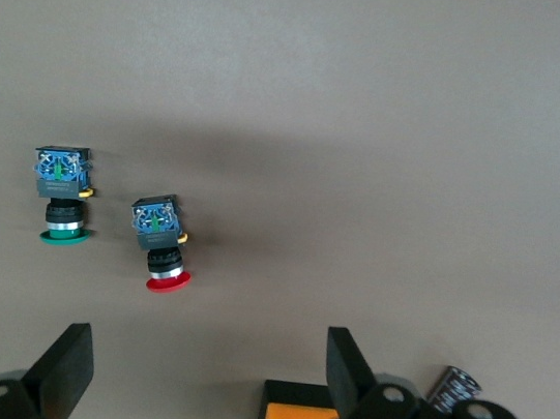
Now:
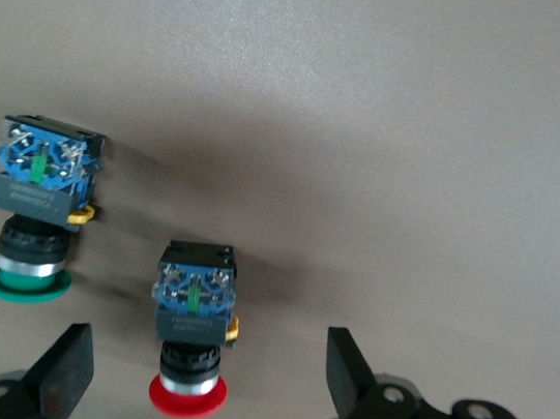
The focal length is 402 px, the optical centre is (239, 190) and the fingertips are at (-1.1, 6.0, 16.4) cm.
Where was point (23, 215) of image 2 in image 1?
[55, 198]
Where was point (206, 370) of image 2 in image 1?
[173, 263]
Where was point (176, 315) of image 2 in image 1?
[147, 234]
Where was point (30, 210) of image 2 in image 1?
[58, 194]
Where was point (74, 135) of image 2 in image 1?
[72, 150]
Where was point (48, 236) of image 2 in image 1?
[70, 207]
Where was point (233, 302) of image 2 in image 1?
[176, 220]
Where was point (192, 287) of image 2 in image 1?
[153, 217]
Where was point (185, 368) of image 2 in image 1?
[160, 263]
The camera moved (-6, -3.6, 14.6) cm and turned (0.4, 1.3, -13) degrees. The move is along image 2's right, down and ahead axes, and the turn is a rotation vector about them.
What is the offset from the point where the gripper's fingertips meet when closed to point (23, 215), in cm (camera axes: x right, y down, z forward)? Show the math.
In image 1: (55, 198)
Lens distortion: small
Corrected for the turn = (55, 198) rotated by (-0.4, -1.3, 13) degrees = (47, 158)
Disparity in y = 158 - 215 = -57 px
Pixels from centre = 158 - 190 = -32 px
Depth = (focal length * move down - pixels from centre * move ahead) / disparity = (402 * (-3.6) - (-32) * 14.6) / (-57) = (-1447.2 - (-467.2)) / (-57) = -980 / (-57) = 17.2 cm
Right of the camera = (x - centre x) * depth / focal length = (23 - 239) * 17.2 / 402 = -9.2 cm
Down from the camera = (y - centre y) * depth / focal length = (215 - 190) * 17.2 / 402 = 1.1 cm
Offset = (right, down, depth) - fingertips = (-9.2, 1.1, 17.2) - (-1.1, 6.0, 16.4) = (-8.1, -4.9, 0.8) cm
Between the fingers? no
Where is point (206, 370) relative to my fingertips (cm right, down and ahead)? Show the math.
In image 1: (173, 263)
Lens distortion: small
Corrected for the turn = (173, 263) rotated by (-0.4, -1.3, 13) degrees = (148, 248)
Disparity in y = 248 - 370 = -122 px
Pixels from centre = 248 - 190 = 58 px
Depth = (focal length * move down - pixels from centre * move ahead) / disparity = (402 * (-3.6) - 58 * 14.6) / (-122) = (-1447.2 - 846.8) / (-122) = -2294 / (-122) = 18.8 cm
Right of the camera = (x - centre x) * depth / focal length = (206 - 239) * 18.8 / 402 = -1.5 cm
Down from the camera = (y - centre y) * depth / focal length = (370 - 190) * 18.8 / 402 = 8.4 cm
Offset = (right, down, depth) - fingertips = (-1.5, 8.4, 18.8) - (-1.1, 6.0, 16.4) = (-0.4, 2.4, 2.4) cm
Between the fingers? no
